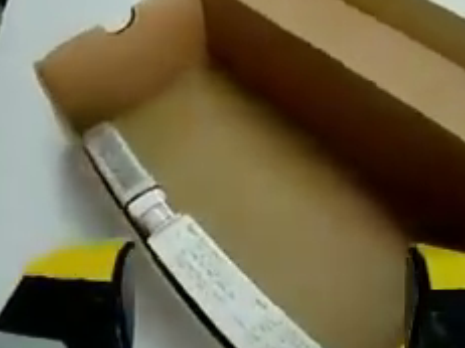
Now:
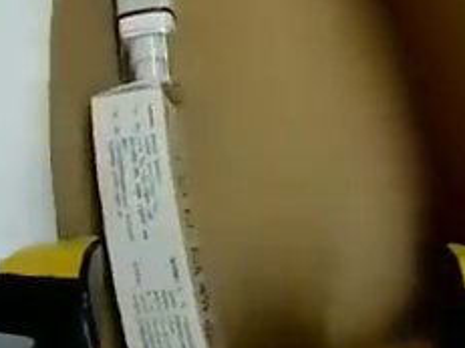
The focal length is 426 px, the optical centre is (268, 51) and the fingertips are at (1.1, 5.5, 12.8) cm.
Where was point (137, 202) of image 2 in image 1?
[213, 279]
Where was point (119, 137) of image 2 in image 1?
[178, 250]
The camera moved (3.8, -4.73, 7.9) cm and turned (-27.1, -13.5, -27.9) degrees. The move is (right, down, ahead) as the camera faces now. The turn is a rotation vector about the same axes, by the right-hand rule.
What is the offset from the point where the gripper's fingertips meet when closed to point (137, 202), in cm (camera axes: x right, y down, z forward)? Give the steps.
Match in image 1: (213, 279)
Lens distortion: too large to triangulate
Estimated depth ≈ 13.3 cm
Right of the camera ≈ -4.4 cm
Down from the camera ≈ 5.1 cm
Offset = (right, down, depth) − fingertips = (-4.4, 5.1, 13.3) − (1.1, 5.5, 12.8) = (-5.5, -0.4, 0.5) cm
Between the fingers? no
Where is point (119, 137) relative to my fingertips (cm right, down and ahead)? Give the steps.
Match in image 1: (178, 250)
Lens distortion: too large to triangulate
Estimated depth ≈ 14.1 cm
Right of the camera ≈ -5.2 cm
Down from the camera ≈ 3.0 cm
Offset = (right, down, depth) − fingertips = (-5.2, 3.0, 14.1) − (1.1, 5.5, 12.8) = (-6.3, -2.5, 1.3) cm
Between the fingers? no
